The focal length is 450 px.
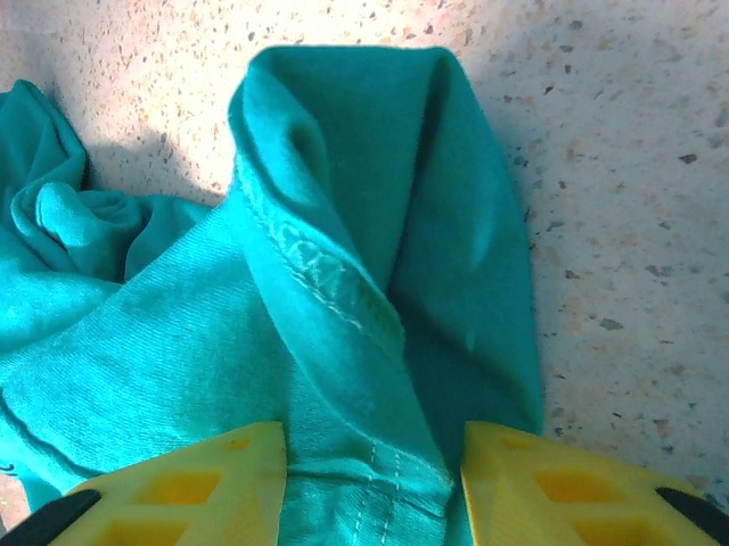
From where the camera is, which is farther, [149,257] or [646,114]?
[149,257]

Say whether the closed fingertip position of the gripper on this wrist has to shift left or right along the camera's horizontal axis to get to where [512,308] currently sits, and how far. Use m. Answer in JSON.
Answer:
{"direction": "right", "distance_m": 0.027}

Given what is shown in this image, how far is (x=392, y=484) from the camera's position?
0.285 ft

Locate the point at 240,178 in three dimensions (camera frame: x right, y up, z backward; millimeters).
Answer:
(-19, 15, -69)

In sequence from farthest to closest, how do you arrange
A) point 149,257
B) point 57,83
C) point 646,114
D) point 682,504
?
point 57,83, point 149,257, point 646,114, point 682,504

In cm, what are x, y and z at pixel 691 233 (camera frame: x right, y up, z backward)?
(5.6, 0.8, -7.6)

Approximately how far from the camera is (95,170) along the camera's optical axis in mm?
227

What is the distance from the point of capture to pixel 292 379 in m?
0.09

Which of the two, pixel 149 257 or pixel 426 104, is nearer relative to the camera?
pixel 426 104

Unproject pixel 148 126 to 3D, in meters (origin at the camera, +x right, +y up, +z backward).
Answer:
(-0.094, 0.065, -0.191)

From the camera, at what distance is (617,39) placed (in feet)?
0.27

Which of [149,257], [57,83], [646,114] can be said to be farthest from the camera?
[57,83]

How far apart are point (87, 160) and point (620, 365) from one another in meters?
0.26

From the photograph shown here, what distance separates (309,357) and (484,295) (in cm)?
3.6

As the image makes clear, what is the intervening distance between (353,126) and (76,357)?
0.08 m

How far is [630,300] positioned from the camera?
8.2 cm

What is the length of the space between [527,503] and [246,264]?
0.06 m

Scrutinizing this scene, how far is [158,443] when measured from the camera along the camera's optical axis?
0.307 feet

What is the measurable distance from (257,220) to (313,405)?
39 mm

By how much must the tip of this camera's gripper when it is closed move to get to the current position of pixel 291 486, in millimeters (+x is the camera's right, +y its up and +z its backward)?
(-17, -9, 1)

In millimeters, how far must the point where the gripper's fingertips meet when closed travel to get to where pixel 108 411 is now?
58

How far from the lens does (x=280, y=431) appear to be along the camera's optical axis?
8.9 centimetres

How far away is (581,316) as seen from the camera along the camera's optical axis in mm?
88

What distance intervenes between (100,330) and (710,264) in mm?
118

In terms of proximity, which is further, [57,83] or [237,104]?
[57,83]

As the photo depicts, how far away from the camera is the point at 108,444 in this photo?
0.10 metres

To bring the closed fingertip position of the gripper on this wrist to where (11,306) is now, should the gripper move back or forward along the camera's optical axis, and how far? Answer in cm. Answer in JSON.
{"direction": "forward", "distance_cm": 5.0}
